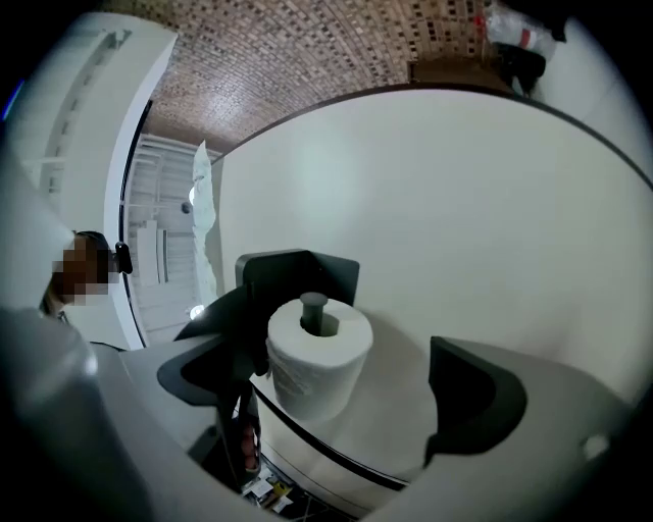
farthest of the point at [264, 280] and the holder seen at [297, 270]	The holder seen at [297, 270].
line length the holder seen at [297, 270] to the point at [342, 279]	6 cm.
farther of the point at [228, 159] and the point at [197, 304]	The point at [197, 304].
